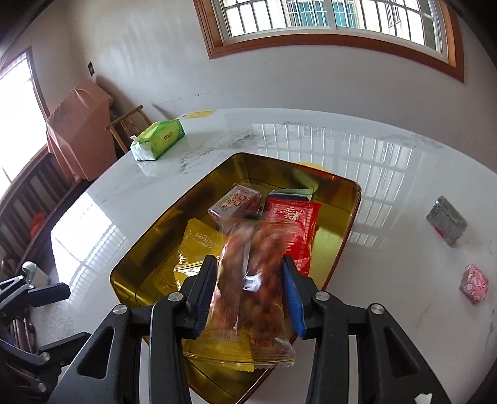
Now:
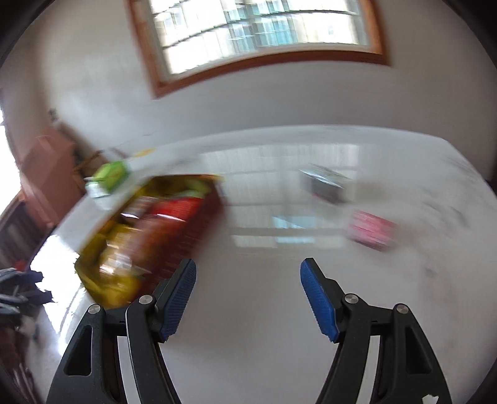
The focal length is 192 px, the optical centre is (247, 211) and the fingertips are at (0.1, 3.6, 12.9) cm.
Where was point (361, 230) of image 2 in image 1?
[472, 285]
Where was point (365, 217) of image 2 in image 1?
[476, 273]
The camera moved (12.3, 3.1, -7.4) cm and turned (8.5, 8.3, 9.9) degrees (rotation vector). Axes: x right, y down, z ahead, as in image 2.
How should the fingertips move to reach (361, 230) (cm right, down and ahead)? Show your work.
Match in image 1: (472, 285)
Lens distortion: too large to triangulate
Depth by eye: about 17.9 cm
Right of the camera: about 12.3 cm
Down from the camera: about 2.1 cm
Offset = (right, down, depth) - fingertips = (12.3, 2.1, 17.9) - (0.1, 3.6, 12.9) = (12.2, -1.5, 5.0) cm
If I closed now, would that point be between the fingertips? no
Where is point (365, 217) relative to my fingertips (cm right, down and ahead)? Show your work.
Match in image 1: (476, 273)
Lens distortion: too large to triangulate
Depth by eye: about 18.3 cm
Right of the camera: about 13.1 cm
Down from the camera: about 0.7 cm
Offset = (right, down, depth) - fingertips = (13.1, 0.7, 18.3) - (0.1, 3.6, 12.9) = (13.0, -2.9, 5.4) cm
If I closed now, would that point be between the fingertips? no
